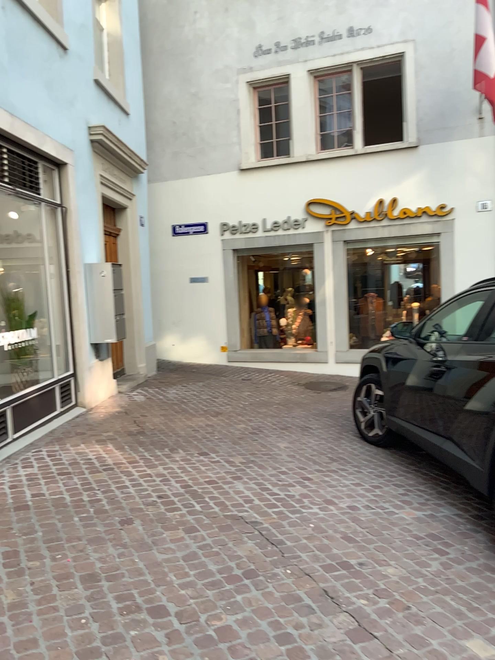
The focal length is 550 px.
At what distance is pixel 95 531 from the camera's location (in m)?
3.06

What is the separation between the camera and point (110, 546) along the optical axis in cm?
288

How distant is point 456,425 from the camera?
3768mm

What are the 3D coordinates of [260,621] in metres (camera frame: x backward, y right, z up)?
(-2.29, 0.05, -1.23)

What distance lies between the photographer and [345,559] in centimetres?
289

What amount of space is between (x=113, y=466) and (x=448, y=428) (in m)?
2.48

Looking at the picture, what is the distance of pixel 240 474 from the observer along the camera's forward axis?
4164mm

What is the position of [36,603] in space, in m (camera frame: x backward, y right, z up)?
(-2.37, -0.92, -1.19)

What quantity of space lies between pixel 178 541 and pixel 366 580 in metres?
1.01

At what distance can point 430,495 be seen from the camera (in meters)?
4.00

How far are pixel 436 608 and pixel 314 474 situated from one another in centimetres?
183

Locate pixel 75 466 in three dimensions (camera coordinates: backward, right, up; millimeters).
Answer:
(-4137, -1314, -1048)

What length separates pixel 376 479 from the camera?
4.24 m

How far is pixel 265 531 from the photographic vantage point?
3.18 m

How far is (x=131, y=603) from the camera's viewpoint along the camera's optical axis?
2.38 meters
